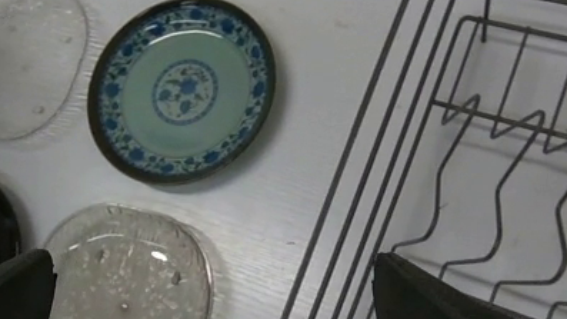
What's the along-axis gap between the gripper tips and the blue-patterned plate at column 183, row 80? Use a full sentence. The gripper's remaining advance to be level with the blue-patterned plate is 26.1 centimetres.
What's the spacing between the jaw tips and the dish rack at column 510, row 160? Use a full sentence. The straight-line distance between the gripper tips and the dish rack is 27.3 centimetres.
Give the horizontal offset in the image from the fingertips to the blue-patterned plate. Use a full sentence. The left-right offset of the blue-patterned plate with respect to the end effector is 3.4 centimetres left.
